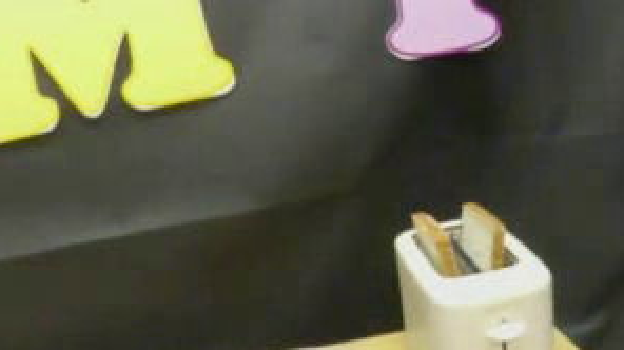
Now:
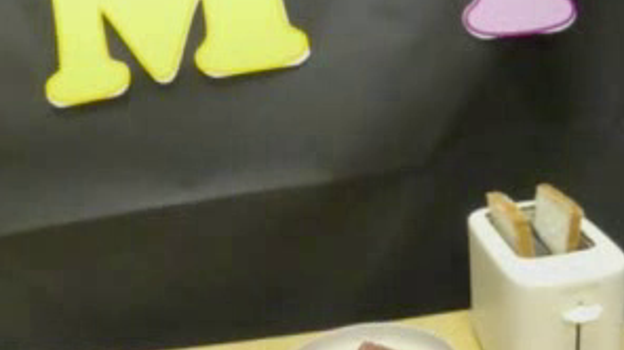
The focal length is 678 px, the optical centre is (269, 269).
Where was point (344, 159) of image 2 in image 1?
[272, 185]
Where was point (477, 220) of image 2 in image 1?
[403, 242]
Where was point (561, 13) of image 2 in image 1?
[485, 30]
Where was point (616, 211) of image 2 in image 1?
[548, 226]
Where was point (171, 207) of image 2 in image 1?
[103, 239]
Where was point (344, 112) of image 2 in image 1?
[272, 139]
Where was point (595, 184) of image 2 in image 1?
[527, 200]
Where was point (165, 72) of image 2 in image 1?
[93, 107]
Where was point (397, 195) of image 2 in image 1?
[328, 219]
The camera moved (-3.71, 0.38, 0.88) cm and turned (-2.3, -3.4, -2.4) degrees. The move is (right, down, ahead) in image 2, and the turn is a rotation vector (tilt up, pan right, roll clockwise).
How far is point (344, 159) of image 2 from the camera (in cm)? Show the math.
Match in image 1: (272, 185)
Lens distortion: too large to triangulate
Depth by eye: about 89.1 cm
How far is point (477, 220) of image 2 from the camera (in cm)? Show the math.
Match in image 1: (403, 242)
Lens distortion: too large to triangulate
Depth by eye: about 75.0 cm
